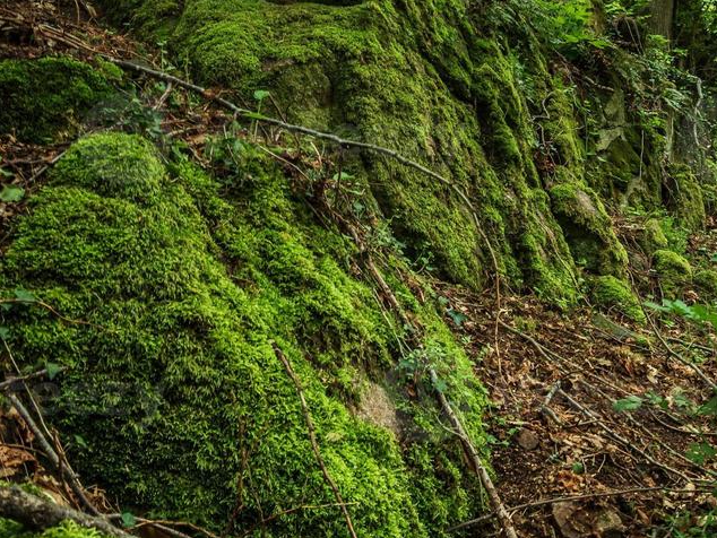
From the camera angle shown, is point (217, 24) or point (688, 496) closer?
point (688, 496)

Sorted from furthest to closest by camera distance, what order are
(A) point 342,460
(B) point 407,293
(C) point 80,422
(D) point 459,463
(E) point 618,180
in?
(E) point 618,180 → (B) point 407,293 → (D) point 459,463 → (A) point 342,460 → (C) point 80,422

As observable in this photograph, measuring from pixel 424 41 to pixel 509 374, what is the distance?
10.4ft

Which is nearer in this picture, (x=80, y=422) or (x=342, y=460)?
(x=80, y=422)

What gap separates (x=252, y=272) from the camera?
2.97 meters

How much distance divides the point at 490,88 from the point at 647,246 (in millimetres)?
2893

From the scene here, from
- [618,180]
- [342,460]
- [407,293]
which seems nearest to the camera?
[342,460]

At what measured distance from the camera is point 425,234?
14.5ft

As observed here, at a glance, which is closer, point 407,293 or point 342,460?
point 342,460

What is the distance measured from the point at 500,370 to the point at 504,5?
4.86 meters

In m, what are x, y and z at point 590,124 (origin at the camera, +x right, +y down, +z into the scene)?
(3.36, -2.10, 8.04)

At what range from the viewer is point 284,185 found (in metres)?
3.48

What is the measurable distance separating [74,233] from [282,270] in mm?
960

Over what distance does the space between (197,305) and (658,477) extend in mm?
2683

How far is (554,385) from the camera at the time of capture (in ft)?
13.1

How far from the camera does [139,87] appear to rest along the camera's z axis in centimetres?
370

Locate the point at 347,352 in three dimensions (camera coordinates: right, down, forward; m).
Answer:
(-0.04, 0.38, 3.03)

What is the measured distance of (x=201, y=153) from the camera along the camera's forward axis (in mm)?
3324

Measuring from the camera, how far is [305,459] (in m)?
2.51

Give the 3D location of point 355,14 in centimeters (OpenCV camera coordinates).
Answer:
(-2, -210, 459)

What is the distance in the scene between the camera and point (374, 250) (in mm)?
3735

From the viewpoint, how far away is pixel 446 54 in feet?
18.4

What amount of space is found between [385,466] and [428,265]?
6.20 ft
